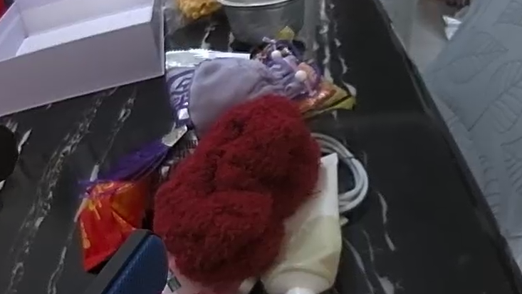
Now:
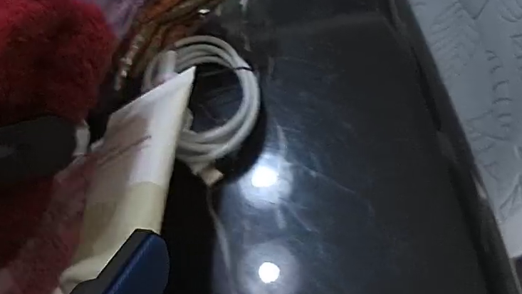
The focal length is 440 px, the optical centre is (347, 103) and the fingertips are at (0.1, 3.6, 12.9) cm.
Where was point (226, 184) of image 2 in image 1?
[351, 225]
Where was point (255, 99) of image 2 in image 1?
[365, 178]
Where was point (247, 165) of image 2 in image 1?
[361, 214]
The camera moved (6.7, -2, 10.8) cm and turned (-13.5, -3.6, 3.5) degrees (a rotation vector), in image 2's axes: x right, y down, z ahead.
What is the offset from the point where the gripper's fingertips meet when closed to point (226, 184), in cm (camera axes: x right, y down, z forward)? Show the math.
In image 1: (351, 225)
Lens distortion: small
Corrected for the turn = (351, 225) rotated by (13.5, 3.6, -3.5) degrees = (382, 117)
Disparity in x = 382 - 226 = 156 px
Pixels from centre = 382 - 347 = 35 px
Depth = (focal length × move right - pixels from centre × move ahead) / disparity = (440 × 6.7 - 35 × 10.8) / 156 = (2948 - 378) / 156 = 2570 / 156 = 16.5 cm
Right of the camera ≈ -4.7 cm
Down from the camera ≈ 3.1 cm
Offset = (right, down, depth) - fingertips = (-4.7, 3.1, 16.5) - (0.1, 3.6, 12.9) = (-4.8, -0.5, 3.6) cm
Between the fingers? no
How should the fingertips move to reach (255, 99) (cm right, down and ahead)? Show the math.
In image 1: (365, 178)
Lens distortion: small
Corrected for the turn = (365, 178) rotated by (13.5, 3.6, -3.5) degrees = (394, 72)
Disparity in x = 394 - 255 = 139 px
Pixels from centre = 394 - 347 = 47 px
Depth = (focal length × move right - pixels from centre × move ahead) / disparity = (440 × 6.7 - 47 × 10.8) / 139 = (2948 - 507.6) / 139 = 2440.4 / 139 = 17.6 cm
Right of the camera = (x - centre x) × depth / focal length = (255 - 347) × 17.6 / 440 = -3.7 cm
Down from the camera = (y - centre y) × depth / focal length = (99 - 103) × 17.6 / 440 = -0.2 cm
Offset = (right, down, depth) - fingertips = (-3.7, -0.2, 17.6) - (0.1, 3.6, 12.9) = (-3.8, -3.8, 4.7) cm
Between the fingers? no
